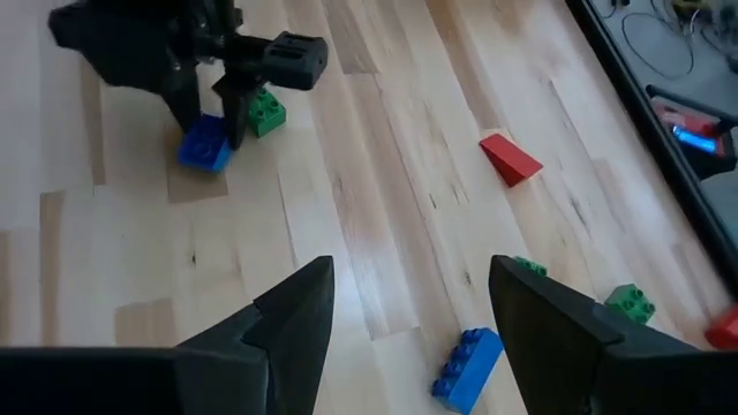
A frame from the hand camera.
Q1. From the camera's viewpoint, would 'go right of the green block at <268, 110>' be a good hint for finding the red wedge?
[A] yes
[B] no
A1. [A]

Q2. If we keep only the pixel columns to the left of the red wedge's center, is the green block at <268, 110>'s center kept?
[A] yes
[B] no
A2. [A]

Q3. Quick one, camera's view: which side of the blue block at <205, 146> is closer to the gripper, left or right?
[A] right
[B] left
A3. [A]

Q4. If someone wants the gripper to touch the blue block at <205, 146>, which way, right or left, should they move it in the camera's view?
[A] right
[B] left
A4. [B]

